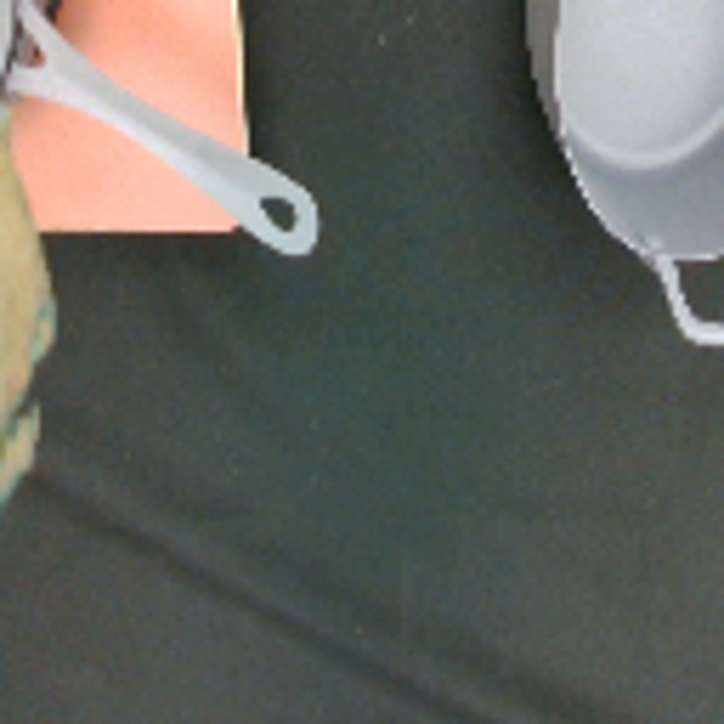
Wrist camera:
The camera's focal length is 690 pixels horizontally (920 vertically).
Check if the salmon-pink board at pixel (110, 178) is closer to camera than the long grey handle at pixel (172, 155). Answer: No
